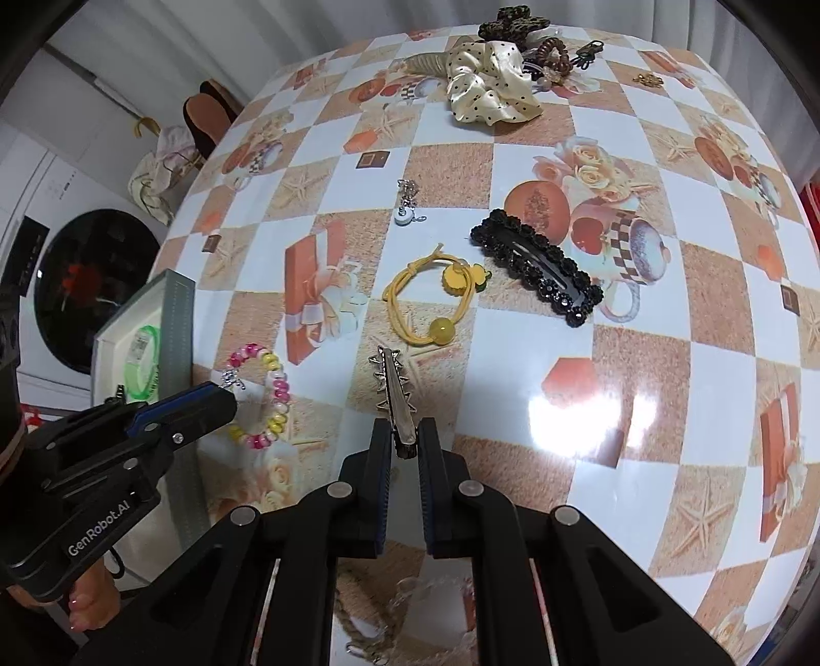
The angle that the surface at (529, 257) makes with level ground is 1 deg.
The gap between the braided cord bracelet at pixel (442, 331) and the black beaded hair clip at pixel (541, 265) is 14mm.
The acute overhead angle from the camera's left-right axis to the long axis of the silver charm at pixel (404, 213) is 88 deg.
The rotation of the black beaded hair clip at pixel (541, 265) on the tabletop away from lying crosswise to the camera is 48 deg.
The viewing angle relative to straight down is 23 deg.
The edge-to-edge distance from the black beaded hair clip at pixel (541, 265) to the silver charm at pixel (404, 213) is 37mm.
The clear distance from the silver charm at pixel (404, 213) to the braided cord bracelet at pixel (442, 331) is 24mm.
